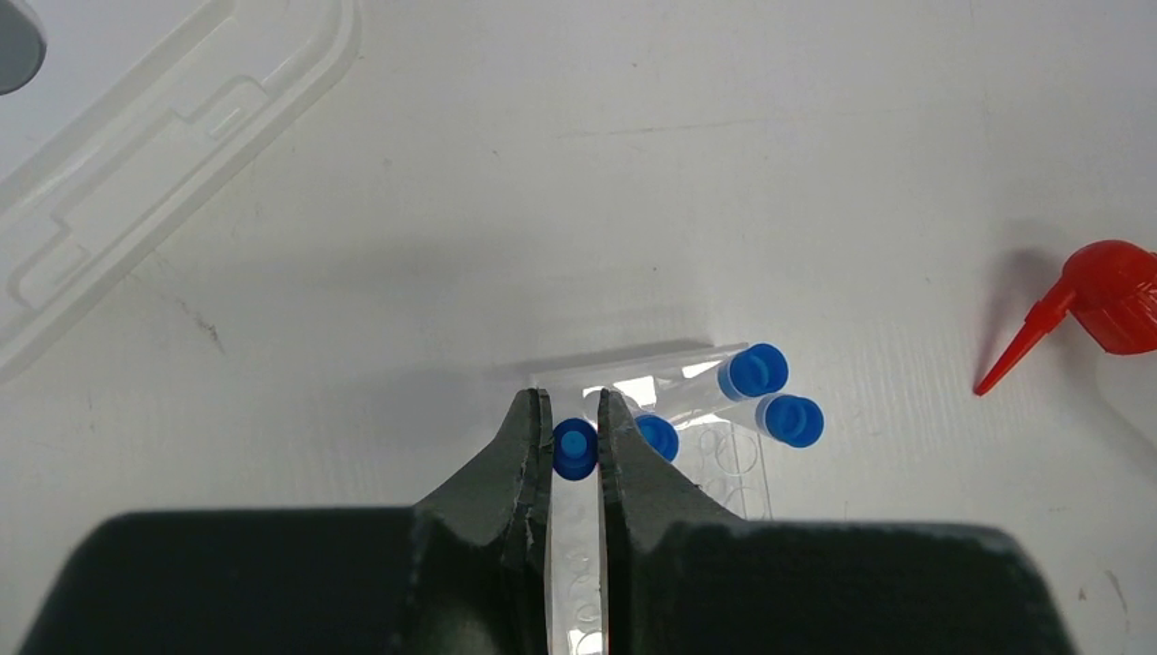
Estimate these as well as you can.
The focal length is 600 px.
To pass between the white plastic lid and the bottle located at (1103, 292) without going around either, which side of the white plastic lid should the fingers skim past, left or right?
right
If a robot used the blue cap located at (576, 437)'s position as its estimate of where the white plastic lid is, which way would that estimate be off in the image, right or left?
right
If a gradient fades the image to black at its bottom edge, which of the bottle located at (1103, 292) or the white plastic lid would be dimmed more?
the bottle
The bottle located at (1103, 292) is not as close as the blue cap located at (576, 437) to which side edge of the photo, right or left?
left
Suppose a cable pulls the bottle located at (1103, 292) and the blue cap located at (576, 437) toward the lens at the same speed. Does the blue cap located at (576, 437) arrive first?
yes
